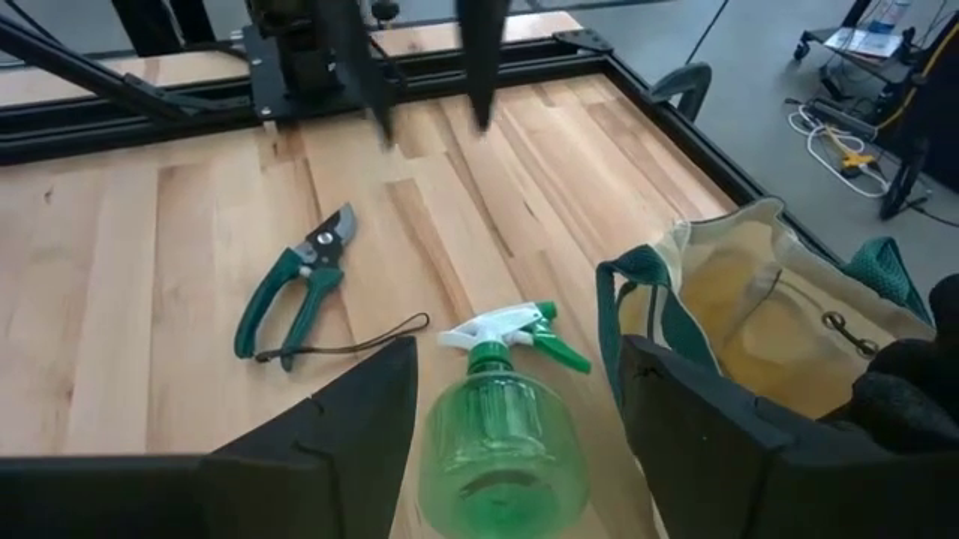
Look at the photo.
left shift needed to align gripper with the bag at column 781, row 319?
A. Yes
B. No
B
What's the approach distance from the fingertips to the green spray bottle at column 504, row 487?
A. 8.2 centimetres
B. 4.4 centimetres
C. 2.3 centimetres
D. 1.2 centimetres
A
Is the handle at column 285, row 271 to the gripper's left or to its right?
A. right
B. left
B
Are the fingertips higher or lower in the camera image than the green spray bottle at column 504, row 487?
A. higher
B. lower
A
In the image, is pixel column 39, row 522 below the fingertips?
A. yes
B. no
A
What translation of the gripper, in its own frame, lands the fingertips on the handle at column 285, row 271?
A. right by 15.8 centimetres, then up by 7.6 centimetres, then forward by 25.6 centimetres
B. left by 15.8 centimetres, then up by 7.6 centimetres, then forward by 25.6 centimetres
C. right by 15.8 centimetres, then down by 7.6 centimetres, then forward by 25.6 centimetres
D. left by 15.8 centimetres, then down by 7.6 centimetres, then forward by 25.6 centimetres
D
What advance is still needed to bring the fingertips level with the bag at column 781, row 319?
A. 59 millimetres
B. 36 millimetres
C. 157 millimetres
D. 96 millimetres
C
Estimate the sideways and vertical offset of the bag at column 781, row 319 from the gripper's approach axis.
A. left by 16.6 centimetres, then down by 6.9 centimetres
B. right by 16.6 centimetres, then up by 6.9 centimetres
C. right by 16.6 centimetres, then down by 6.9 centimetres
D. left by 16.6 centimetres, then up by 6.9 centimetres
C
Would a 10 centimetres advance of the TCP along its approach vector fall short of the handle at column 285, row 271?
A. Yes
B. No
A
